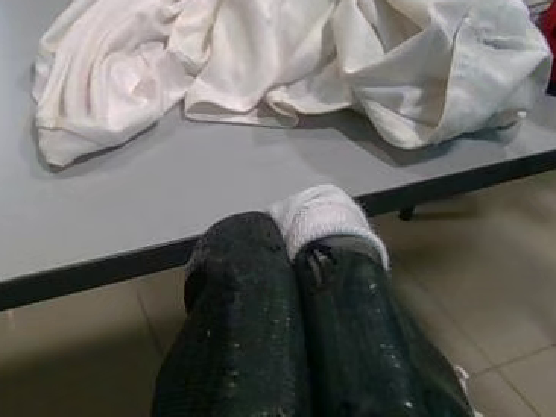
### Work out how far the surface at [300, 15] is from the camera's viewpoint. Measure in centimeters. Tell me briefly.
The camera sees the surface at [300, 15] at a depth of 40.3 cm.

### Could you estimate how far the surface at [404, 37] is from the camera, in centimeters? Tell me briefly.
Measured from the camera, the surface at [404, 37] is 35.1 cm away.

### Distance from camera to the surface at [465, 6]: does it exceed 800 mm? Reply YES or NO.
NO

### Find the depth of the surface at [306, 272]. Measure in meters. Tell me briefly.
The surface at [306, 272] lies at roughly 0.080 m from the camera.

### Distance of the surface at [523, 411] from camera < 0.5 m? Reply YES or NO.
NO

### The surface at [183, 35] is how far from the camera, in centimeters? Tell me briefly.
The camera is separated from the surface at [183, 35] by 42.0 cm.

